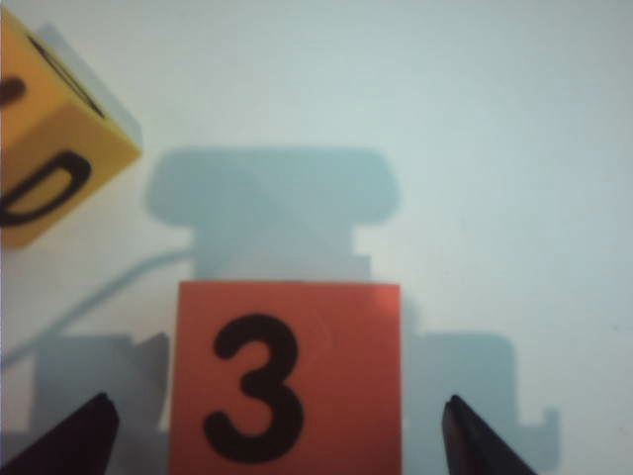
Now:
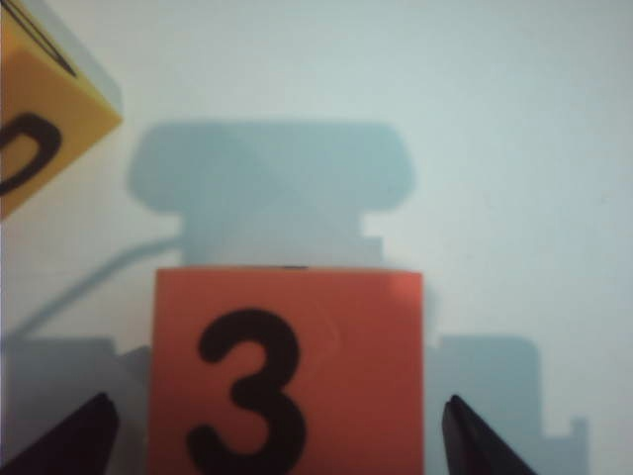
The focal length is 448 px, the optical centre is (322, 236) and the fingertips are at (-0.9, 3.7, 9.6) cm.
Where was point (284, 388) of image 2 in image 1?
[285, 380]
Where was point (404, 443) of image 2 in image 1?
[385, 426]
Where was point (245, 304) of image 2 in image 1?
[252, 311]
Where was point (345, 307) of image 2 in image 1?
[336, 313]
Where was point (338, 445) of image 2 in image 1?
[331, 428]
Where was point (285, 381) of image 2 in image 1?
[286, 375]
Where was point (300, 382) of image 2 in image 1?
[298, 375]
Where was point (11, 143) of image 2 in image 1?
[49, 176]
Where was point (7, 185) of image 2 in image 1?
[42, 210]
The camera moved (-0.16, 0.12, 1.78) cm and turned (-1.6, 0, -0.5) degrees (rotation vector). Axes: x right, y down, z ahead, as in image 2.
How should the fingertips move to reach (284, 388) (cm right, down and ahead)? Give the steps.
Match in image 1: (285, 380)
Lens distortion: small
With the camera's turn undone = (285, 380) rotated by (1.6, 0, 0.5) degrees = (284, 366)
Shift in y = 366 − 388 = -22 px
Pixels from centre = 366 − 236 = 130 px
Depth = (focal length × move down − pixels from centre × move ahead) / shift = (448 × 0.12 − 130 × 1.78) / (-22) = (53.76 − 231.4) / (-22) = -177.64 / (-22) = 8.1 cm
Right of the camera = (x − centre x) × depth / focal length = (284 − 322) × 8.1 / 448 = -0.7 cm
Down from the camera = (y − centre y) × depth / focal length = (388 − 236) × 8.1 / 448 = 2.7 cm
From the fingertips = (right, down, depth) − fingertips = (-0.7, 2.7, 8.1) − (-0.9, 3.7, 9.6) = (0.2, -1.0, -1.5) cm
Between the fingers? maybe
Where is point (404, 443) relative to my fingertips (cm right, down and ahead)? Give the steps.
Match in image 1: (385, 426)
Lens distortion: small
With the camera's turn undone = (385, 426) rotated by (1.6, 0, 0.5) degrees = (383, 412)
Shift in y = 412 − 443 = -31 px
Pixels from centre = 412 − 236 = 176 px
Depth = (focal length × move down − pixels from centre × move ahead) / shift = (448 × 0.12 − 176 × 1.78) / (-31) = (53.76 − 313.28) / (-31) = -259.52 / (-31) = 8.4 cm
Right of the camera = (x − centre x) × depth / focal length = (404 − 322) × 8.4 / 448 = 1.5 cm
Down from the camera = (y − centre y) × depth / focal length = (443 − 236) × 8.4 / 448 = 3.9 cm
From the fingertips = (right, down, depth) − fingertips = (1.5, 3.9, 8.4) − (-0.9, 3.7, 9.6) = (2.4, 0.2, -1.2) cm
Between the fingers? maybe
